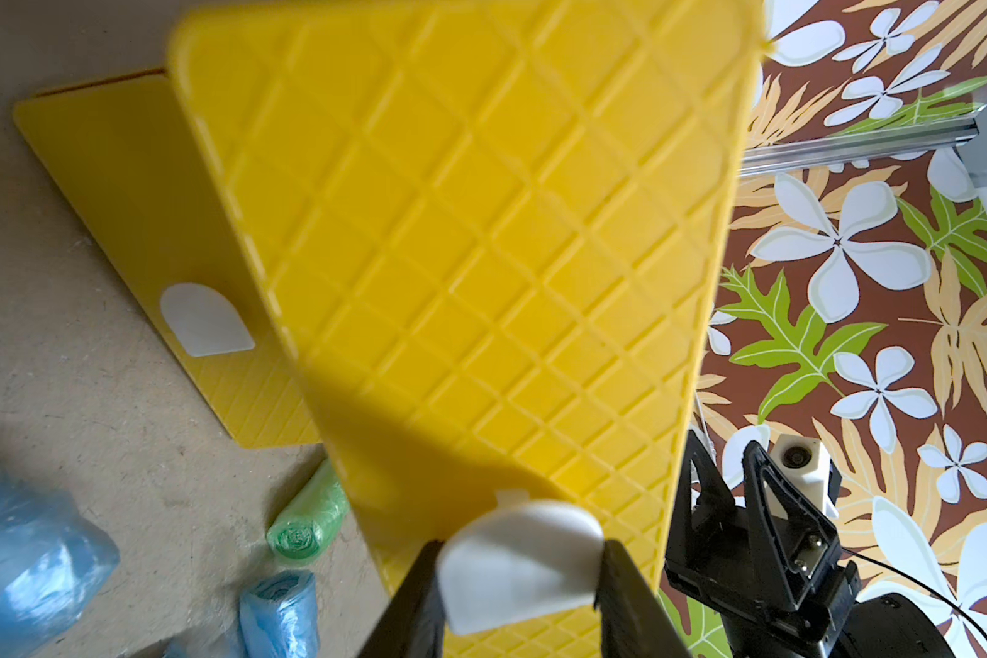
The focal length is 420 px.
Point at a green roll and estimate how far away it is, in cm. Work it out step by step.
Pixel: (302, 532)
Edge pixels: (293, 499), (337, 535)
Size in pixels = √((337 - 293)² + (535 - 499)²) = 57 px
Actual size ≈ 3.8 cm
Depth = focal length × actual size / size in pixels = 420 × 3.8 / 57 = 28.0 cm
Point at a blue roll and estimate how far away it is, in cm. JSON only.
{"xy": [277, 608], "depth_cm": 24.7}
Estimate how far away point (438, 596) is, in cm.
8.4
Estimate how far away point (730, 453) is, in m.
0.64
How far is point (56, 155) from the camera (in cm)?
17.4
